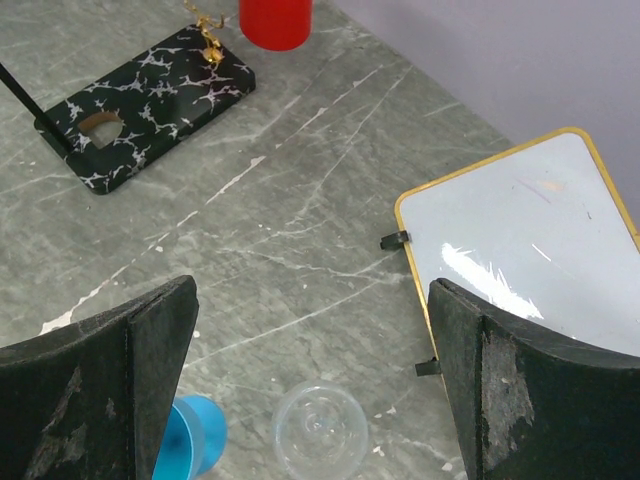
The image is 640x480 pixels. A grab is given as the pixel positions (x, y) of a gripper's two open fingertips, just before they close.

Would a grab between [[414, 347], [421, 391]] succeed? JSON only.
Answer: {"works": true}

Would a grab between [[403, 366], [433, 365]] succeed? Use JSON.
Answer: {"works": true}

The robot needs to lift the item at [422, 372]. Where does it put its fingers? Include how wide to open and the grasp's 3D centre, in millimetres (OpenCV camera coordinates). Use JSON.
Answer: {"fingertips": [[415, 353], [422, 386]], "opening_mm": 34, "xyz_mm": [100, 144, 427]}

